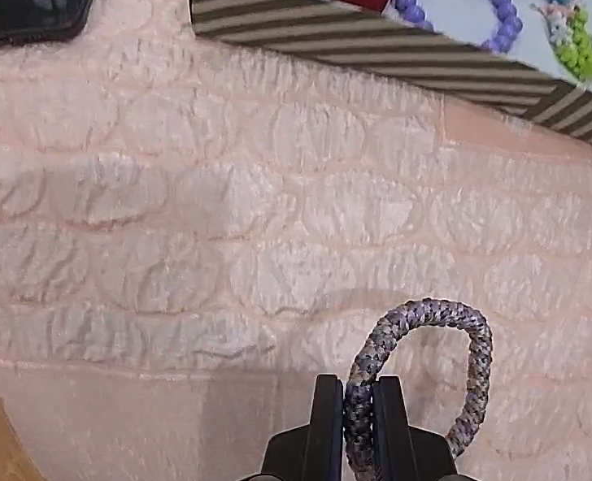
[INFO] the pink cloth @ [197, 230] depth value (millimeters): 172
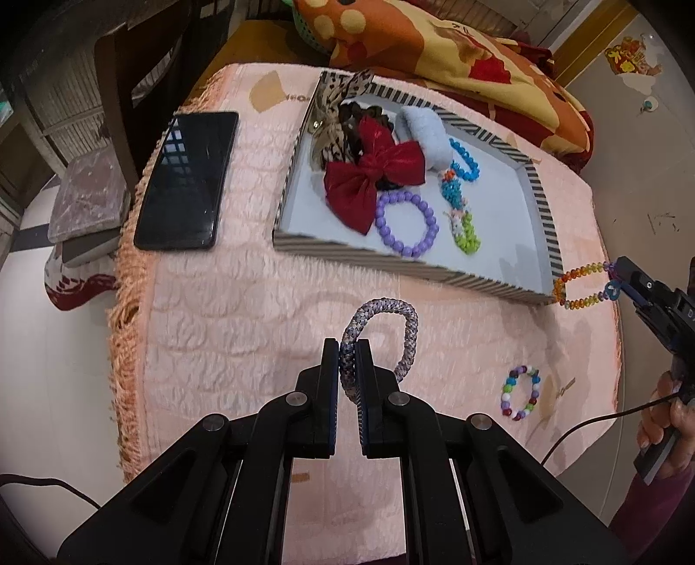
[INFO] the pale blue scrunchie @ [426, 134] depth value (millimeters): 242
